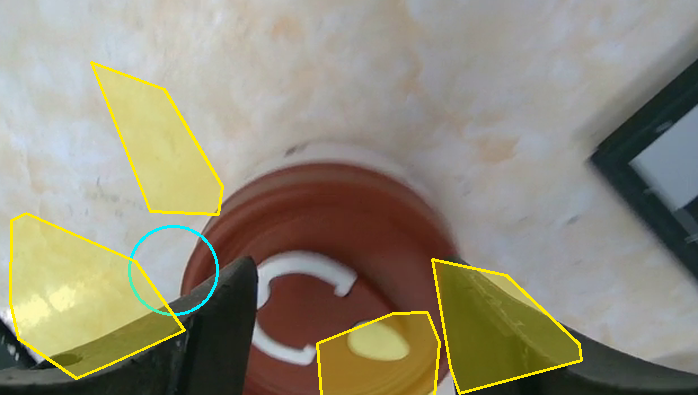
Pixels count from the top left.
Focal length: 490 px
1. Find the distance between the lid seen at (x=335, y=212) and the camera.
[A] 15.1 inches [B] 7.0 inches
[B] 7.0 inches
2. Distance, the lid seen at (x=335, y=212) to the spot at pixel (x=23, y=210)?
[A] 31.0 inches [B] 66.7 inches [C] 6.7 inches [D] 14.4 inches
[C] 6.7 inches
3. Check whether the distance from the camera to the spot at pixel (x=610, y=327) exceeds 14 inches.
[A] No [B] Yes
[A] No
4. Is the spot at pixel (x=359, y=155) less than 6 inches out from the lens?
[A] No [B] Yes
[A] No
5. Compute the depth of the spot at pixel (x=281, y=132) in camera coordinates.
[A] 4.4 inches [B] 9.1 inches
[B] 9.1 inches
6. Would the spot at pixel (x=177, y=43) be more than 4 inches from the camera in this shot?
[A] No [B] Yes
[B] Yes
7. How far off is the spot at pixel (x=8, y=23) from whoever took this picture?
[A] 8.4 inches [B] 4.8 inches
[A] 8.4 inches
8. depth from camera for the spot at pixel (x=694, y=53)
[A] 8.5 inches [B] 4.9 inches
[A] 8.5 inches
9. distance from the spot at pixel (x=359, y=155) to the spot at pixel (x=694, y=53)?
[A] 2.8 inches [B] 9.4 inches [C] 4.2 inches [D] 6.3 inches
[D] 6.3 inches
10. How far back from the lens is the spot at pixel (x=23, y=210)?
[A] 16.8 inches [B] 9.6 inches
[B] 9.6 inches
